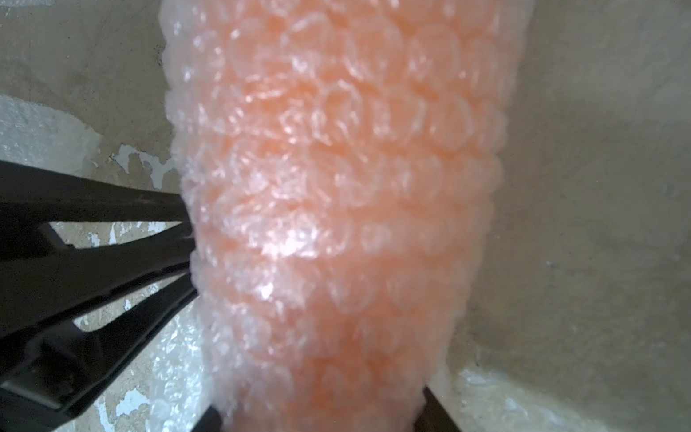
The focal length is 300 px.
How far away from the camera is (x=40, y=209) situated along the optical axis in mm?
87

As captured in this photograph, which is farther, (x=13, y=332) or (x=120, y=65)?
(x=120, y=65)

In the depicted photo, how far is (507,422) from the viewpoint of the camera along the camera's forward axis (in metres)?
0.121

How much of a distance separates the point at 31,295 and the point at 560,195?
16.2 centimetres

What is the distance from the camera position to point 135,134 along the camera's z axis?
0.181 m

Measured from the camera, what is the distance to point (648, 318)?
106 millimetres

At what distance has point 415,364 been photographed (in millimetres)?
77

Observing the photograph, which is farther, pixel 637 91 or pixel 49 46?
pixel 49 46

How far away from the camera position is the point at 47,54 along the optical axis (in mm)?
209

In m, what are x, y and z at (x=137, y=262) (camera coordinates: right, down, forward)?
(-0.065, 0.013, 0.089)

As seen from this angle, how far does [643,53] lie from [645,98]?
0.014m

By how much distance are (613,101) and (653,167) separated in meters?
0.024

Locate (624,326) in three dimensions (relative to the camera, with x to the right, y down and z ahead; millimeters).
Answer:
(94, 35, 108)

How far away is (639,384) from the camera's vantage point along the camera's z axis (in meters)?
0.108

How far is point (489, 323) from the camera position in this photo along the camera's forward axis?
12.1 cm

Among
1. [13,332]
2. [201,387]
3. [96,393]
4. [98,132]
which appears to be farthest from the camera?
[98,132]

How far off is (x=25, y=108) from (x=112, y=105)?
0.102m

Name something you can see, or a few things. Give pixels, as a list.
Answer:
- orange glass (337,156)
